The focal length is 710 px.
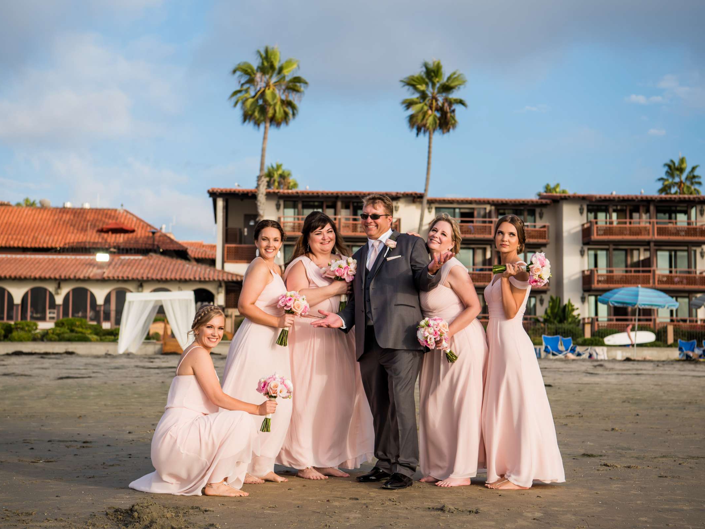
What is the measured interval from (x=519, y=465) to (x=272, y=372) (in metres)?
2.04

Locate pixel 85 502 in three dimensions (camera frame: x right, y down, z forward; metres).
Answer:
(-1.77, 1.57, 4.73)

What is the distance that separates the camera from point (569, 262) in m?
45.0

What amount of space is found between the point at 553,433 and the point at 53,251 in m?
44.3

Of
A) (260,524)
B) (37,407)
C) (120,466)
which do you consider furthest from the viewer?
(37,407)

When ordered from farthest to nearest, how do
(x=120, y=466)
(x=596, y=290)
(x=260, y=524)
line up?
1. (x=596, y=290)
2. (x=120, y=466)
3. (x=260, y=524)

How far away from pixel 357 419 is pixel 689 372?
19.1m

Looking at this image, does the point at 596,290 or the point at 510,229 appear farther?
the point at 596,290

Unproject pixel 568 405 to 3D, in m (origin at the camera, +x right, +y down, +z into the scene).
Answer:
(3.75, 2.46, 12.37)

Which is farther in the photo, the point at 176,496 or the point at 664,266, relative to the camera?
the point at 664,266

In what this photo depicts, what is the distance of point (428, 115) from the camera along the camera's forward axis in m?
42.6

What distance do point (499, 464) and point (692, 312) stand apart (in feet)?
141

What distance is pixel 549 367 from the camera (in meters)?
22.8

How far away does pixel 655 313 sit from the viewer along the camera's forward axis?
1707 inches

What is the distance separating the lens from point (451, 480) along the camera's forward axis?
18.1 feet

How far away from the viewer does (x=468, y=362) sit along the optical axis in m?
5.69

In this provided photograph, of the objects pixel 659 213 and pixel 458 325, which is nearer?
pixel 458 325

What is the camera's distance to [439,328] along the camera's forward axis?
5.31 metres

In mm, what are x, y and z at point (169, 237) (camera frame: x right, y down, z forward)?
(-12583, -1849, 49071)

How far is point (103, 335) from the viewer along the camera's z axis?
3216cm

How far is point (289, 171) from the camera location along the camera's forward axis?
5859 cm

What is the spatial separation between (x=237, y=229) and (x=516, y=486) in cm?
4133

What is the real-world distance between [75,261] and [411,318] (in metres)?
39.3
